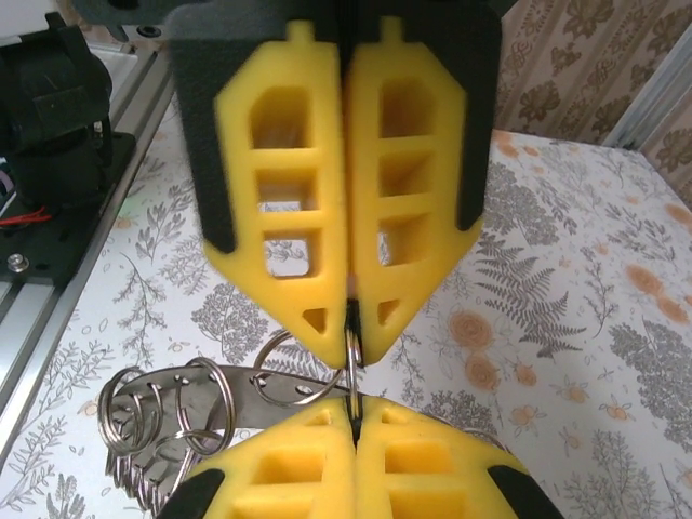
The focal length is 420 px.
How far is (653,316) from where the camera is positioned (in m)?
0.426

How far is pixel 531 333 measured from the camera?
38.1cm

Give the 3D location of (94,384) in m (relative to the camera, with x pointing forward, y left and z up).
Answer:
(0.282, 0.172, -0.085)

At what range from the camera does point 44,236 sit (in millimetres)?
343

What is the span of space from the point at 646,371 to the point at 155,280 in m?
0.436

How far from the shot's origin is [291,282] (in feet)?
0.261

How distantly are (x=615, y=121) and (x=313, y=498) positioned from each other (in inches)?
33.59

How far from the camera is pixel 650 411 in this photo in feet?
1.146

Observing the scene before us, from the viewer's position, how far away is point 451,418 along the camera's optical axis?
0.313 meters

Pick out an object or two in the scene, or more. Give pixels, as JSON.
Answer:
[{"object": "keyring", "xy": [353, 366]}]

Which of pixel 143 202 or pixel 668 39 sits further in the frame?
pixel 668 39

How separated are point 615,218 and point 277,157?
579mm

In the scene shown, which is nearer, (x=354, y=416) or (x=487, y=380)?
(x=354, y=416)

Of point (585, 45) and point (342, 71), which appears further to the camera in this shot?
point (585, 45)

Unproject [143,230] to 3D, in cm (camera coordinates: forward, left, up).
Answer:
(37.7, 18.5, 2.5)

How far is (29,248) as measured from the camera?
0.333m

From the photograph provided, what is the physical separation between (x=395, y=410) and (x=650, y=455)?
1.152 ft

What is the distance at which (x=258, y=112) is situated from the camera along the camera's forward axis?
0.073 meters
